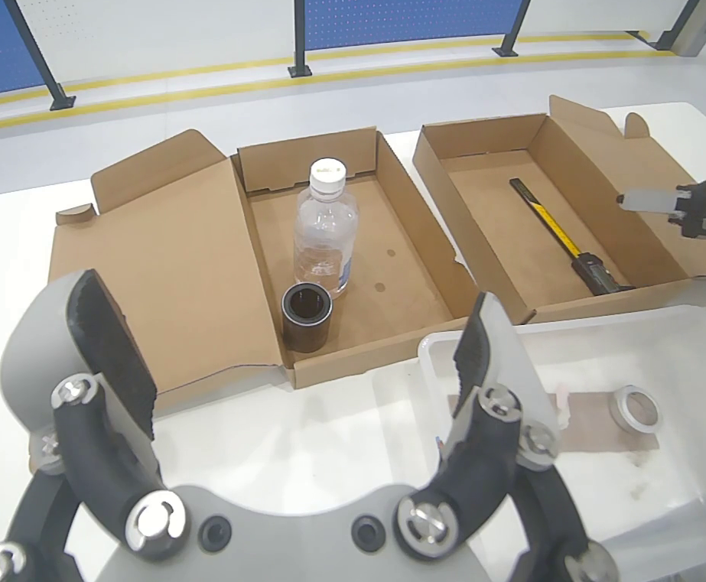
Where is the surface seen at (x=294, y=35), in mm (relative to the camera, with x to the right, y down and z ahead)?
(-340, -1561, 2109)

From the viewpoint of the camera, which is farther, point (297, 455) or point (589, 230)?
point (589, 230)

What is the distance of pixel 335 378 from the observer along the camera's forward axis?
395 mm

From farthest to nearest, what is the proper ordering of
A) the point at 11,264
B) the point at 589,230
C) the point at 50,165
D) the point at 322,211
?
the point at 50,165, the point at 589,230, the point at 11,264, the point at 322,211

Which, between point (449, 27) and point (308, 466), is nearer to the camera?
point (308, 466)

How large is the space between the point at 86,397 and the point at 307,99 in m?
2.341

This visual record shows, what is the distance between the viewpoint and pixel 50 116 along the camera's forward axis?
183.8 cm

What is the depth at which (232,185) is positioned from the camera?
0.444m

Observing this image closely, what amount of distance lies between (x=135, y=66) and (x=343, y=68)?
129.5cm

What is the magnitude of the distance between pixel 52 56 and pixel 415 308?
100.98 inches

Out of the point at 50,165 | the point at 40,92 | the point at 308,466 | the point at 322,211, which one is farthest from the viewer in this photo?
the point at 40,92

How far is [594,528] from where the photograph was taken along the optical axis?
0.364 m

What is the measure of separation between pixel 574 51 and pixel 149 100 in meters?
2.920

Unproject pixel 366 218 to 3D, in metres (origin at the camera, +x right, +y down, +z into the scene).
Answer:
(0.018, -0.103, 0.525)

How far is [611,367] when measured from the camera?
1.487ft

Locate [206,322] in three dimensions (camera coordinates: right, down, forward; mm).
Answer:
(-149, 33, 360)

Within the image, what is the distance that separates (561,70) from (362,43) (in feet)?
4.411

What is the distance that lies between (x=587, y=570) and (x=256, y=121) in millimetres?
2209

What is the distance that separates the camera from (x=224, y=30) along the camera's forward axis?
1.947 metres

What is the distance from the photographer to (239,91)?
6.877 ft

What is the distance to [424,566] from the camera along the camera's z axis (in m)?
0.062

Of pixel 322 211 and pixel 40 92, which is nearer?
pixel 322 211

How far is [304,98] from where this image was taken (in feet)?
6.906
